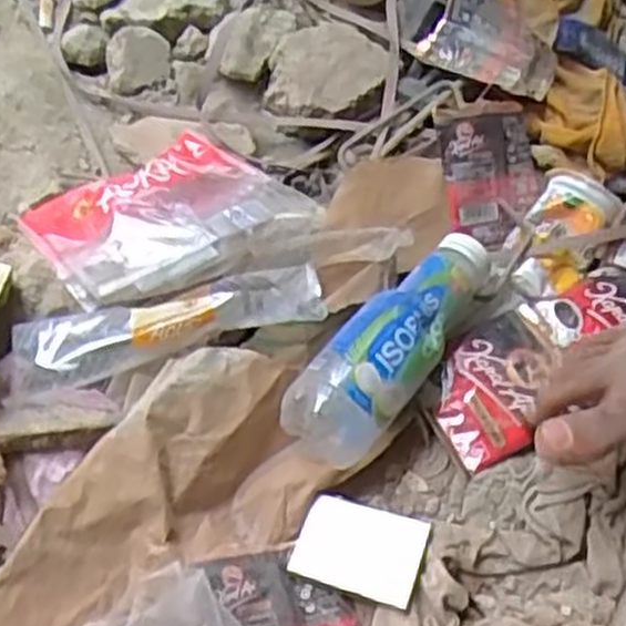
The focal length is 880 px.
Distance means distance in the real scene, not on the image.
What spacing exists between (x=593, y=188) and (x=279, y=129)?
245 mm

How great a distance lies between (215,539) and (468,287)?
0.742 feet

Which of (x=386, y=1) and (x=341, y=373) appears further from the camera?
(x=386, y=1)

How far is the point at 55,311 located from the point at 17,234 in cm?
7.4

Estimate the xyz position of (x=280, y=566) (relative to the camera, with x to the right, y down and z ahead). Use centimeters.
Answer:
(-1.8, 14.9, 54.2)

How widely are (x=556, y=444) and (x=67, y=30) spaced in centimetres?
48.5

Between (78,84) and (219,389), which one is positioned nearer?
(219,389)

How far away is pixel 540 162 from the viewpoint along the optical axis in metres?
0.69

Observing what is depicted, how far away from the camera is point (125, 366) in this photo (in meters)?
0.57

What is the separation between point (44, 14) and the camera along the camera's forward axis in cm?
70.2

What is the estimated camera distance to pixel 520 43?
69.3 cm

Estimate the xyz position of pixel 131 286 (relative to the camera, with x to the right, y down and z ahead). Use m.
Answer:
(-0.115, -0.017, 0.569)

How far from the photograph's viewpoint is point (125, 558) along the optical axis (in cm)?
51.6

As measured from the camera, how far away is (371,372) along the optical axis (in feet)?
1.75

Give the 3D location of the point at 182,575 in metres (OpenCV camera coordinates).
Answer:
(-0.067, 0.136, 0.480)

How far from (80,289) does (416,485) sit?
24.6 centimetres

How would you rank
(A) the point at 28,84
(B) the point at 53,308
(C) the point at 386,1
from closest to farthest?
1. (B) the point at 53,308
2. (A) the point at 28,84
3. (C) the point at 386,1

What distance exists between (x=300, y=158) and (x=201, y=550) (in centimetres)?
30.6

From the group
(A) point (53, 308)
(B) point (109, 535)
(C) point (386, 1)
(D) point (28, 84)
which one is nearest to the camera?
(B) point (109, 535)

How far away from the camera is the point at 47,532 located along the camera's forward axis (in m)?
0.50

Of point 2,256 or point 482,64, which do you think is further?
point 482,64

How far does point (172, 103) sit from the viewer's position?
2.251ft

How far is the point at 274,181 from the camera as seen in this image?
630 mm
